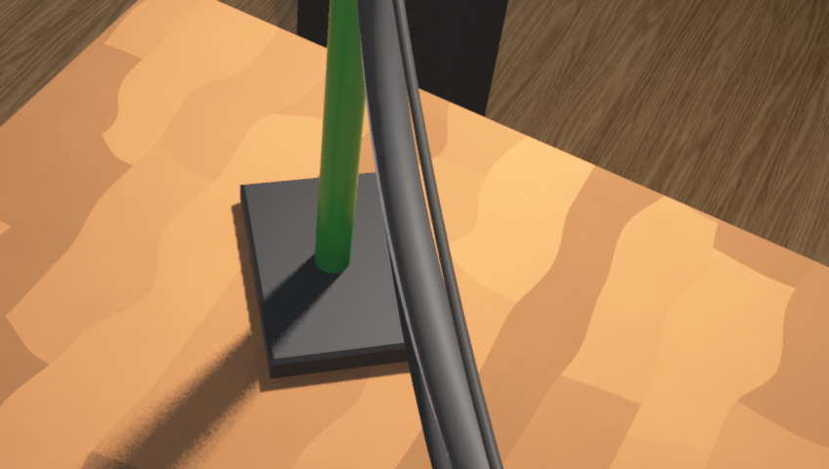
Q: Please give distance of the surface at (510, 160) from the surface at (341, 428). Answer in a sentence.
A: The distance is about 18.7 cm.
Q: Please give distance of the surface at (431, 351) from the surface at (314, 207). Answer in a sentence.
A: The distance is about 24.1 cm.
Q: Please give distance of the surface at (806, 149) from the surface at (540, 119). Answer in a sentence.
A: The distance is about 43.9 cm.
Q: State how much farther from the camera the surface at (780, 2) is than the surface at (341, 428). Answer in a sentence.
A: The surface at (780, 2) sits 169.1 cm further back.
